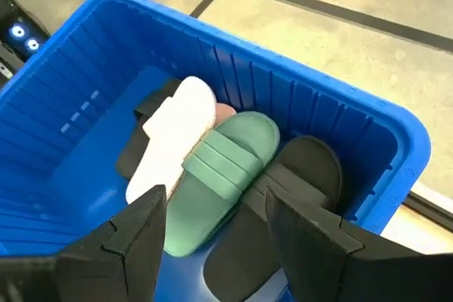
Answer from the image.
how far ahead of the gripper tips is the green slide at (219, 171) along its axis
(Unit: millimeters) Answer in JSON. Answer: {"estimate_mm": 248}
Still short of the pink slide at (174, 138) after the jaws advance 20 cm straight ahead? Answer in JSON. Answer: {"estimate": true}
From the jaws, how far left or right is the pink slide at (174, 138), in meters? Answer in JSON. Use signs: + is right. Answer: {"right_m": -0.048}
